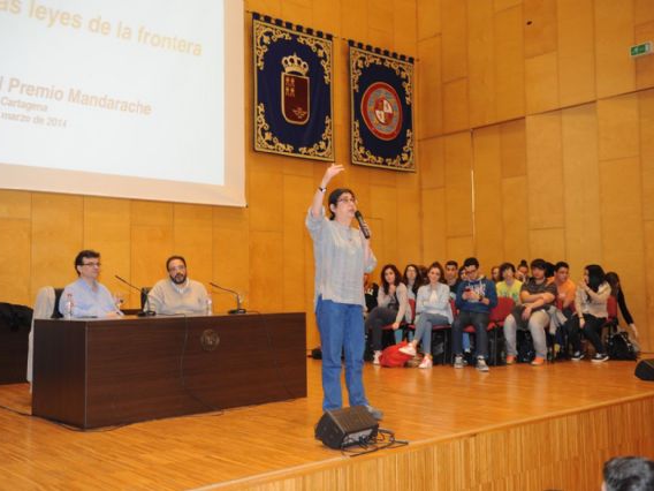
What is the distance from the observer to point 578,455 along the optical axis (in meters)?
4.07

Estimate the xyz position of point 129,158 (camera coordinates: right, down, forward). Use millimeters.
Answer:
(-2060, -907, 7115)

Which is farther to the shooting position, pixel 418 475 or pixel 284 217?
pixel 284 217

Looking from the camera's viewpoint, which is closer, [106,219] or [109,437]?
[109,437]

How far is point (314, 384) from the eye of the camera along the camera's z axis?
5742mm

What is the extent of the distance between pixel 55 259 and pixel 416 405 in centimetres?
425

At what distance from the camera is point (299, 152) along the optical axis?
8.82m

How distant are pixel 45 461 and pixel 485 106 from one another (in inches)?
301

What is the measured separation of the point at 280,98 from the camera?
8.61 meters

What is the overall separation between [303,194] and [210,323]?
15.0 feet

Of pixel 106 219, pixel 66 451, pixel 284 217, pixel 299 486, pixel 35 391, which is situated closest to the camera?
pixel 299 486

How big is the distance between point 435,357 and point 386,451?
159 inches

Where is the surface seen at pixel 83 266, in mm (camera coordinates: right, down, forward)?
(-1783, 156, 4992)

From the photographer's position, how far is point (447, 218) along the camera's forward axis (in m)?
9.81

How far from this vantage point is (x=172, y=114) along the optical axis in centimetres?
744

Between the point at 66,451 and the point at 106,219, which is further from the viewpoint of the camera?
the point at 106,219

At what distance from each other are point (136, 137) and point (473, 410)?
15.2 ft

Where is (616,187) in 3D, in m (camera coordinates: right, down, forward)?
(3.37, -0.68, 7.98)

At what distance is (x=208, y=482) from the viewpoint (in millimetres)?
2737

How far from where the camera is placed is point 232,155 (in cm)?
803

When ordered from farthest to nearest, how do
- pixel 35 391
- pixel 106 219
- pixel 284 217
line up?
pixel 284 217 → pixel 106 219 → pixel 35 391

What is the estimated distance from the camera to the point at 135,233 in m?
7.51

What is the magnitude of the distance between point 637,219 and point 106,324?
6.16 meters
